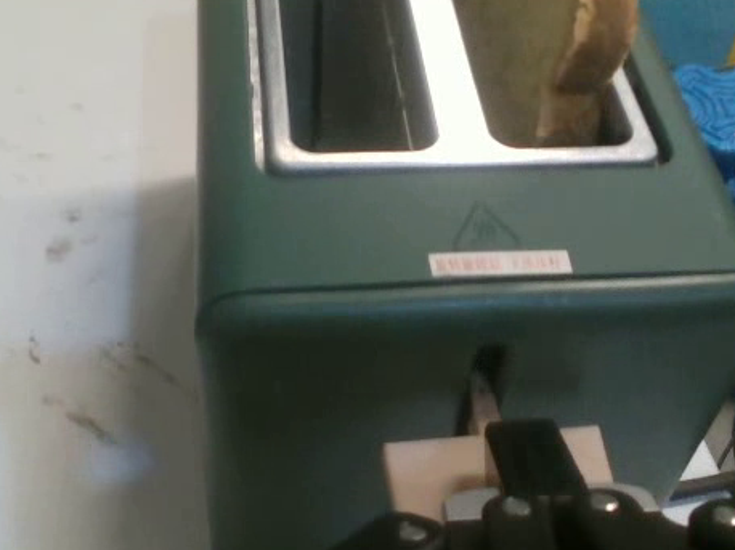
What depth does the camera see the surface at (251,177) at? Maybe 0.217 m.
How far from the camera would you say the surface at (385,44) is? Maybe 0.281 m.
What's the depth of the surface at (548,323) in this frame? Approximately 0.204 m.
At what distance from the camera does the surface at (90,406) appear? Somewhere near 0.357 m.
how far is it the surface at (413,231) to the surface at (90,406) I get 0.194 m.
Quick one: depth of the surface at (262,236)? The camera is 0.206 m from the surface at (262,236).
